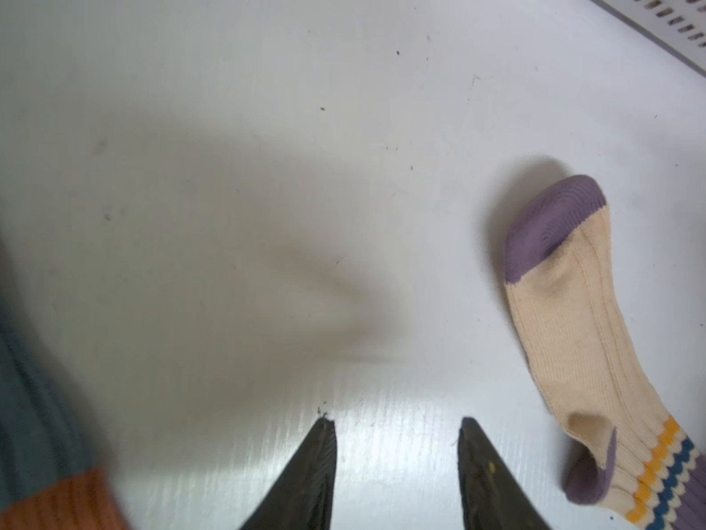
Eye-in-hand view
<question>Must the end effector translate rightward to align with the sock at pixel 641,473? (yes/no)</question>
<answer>Yes.</answer>
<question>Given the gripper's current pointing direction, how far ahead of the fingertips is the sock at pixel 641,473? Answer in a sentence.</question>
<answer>Projected onto the approach axis, the distance from the fingertips to the sock at pixel 641,473 comes to 4.8 cm.</answer>
